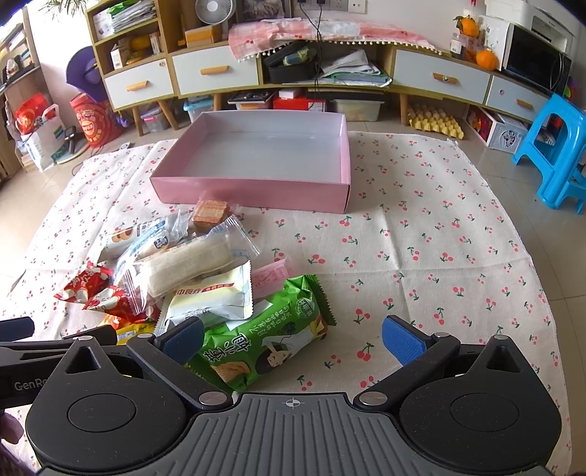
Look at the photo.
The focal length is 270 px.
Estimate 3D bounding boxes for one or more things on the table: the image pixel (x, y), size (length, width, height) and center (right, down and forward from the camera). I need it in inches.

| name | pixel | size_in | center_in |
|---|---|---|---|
| red candy wrapper | [114, 300] | [2.8, 1.2, 2.2] | [-5.9, 2.6, 8.5] |

